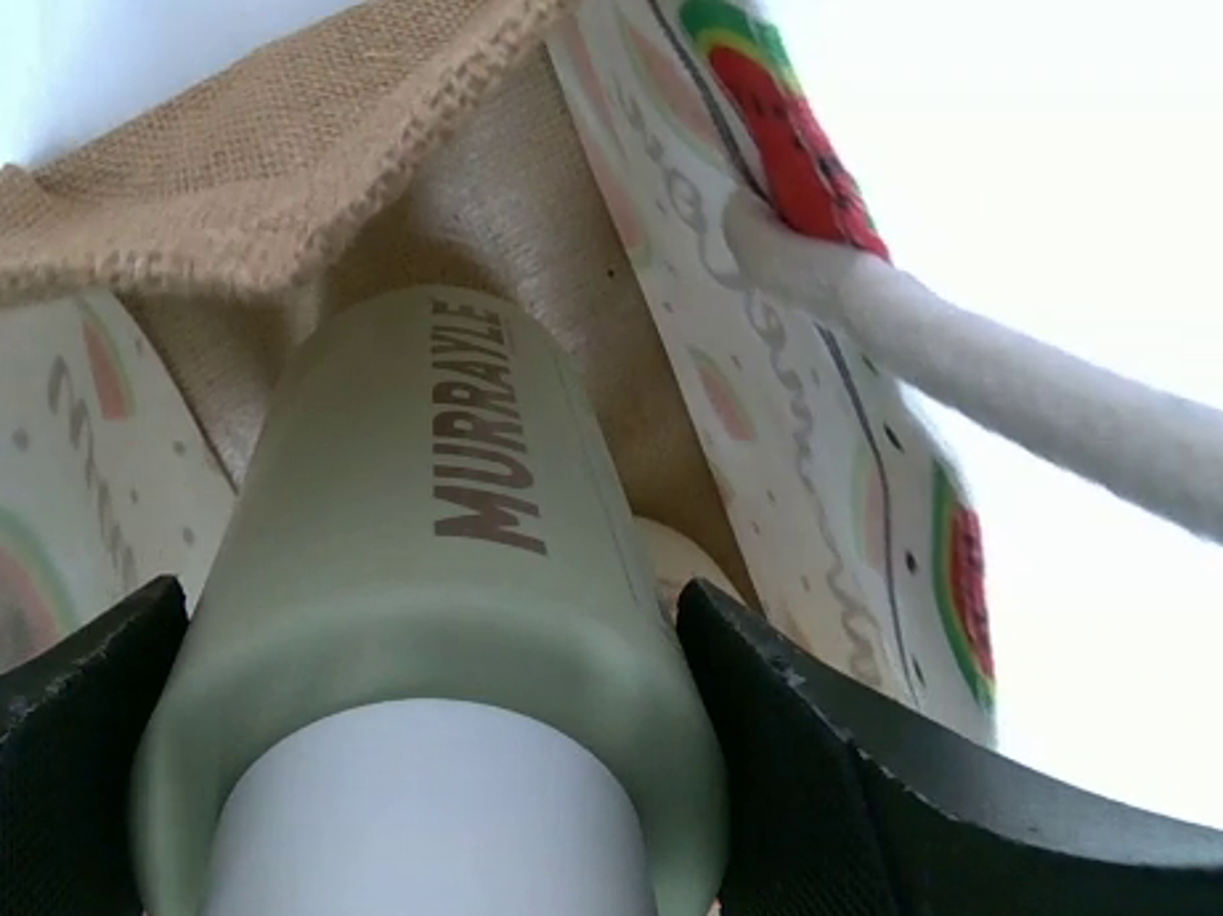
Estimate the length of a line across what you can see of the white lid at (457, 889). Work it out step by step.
Real span ≈ 4.0 cm
Opposite edges: (208, 889), (648, 889)
Apparent span = 648 - 208 = 440 px
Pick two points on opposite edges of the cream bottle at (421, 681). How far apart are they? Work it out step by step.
Real span ≈ 5.6 cm
Opposite edges: (170, 683), (690, 680)
Apparent span = sqrt((690 - 170)^2 + (683 - 680)^2) = 520 px
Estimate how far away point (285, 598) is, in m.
0.112
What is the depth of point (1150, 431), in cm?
8.1
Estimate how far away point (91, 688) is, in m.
0.104
